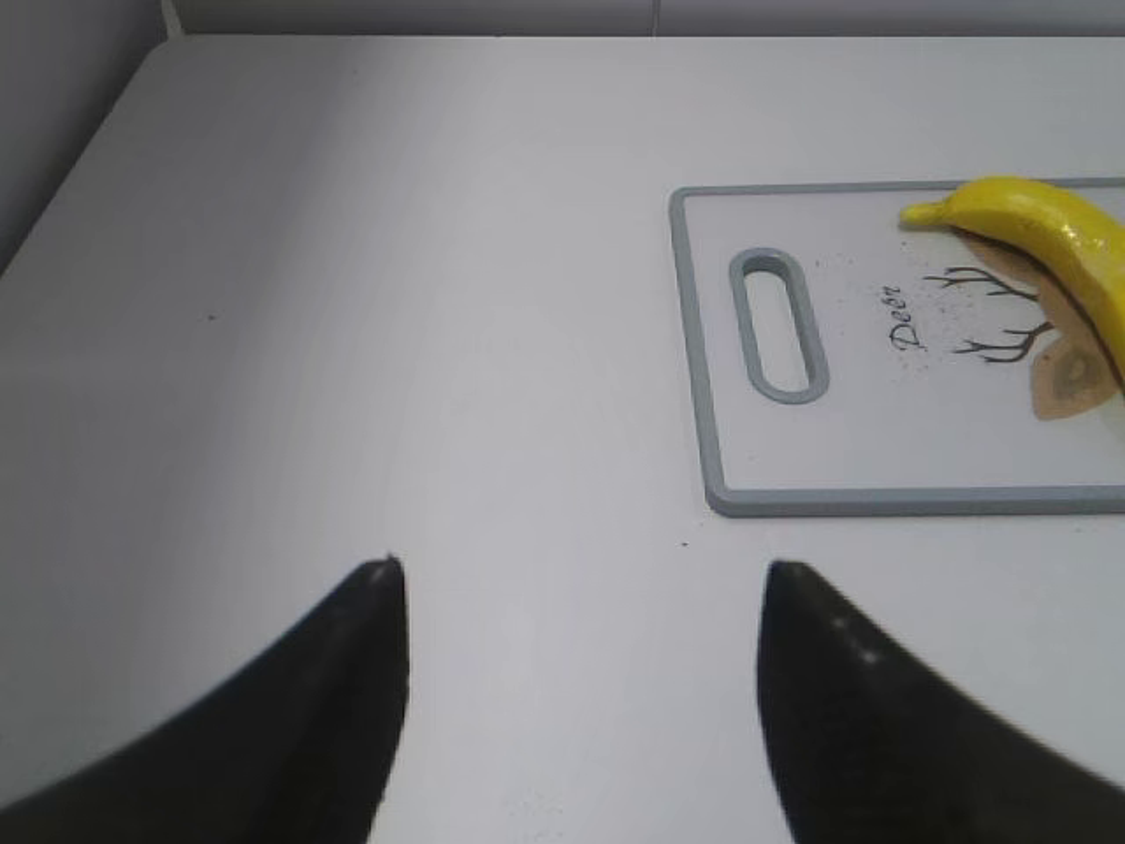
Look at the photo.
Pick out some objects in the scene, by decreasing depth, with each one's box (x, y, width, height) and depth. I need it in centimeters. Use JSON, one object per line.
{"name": "yellow banana", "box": [900, 178, 225, 198], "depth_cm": 44.1}
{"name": "white cutting board", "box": [671, 183, 454, 332], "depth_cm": 41.0}

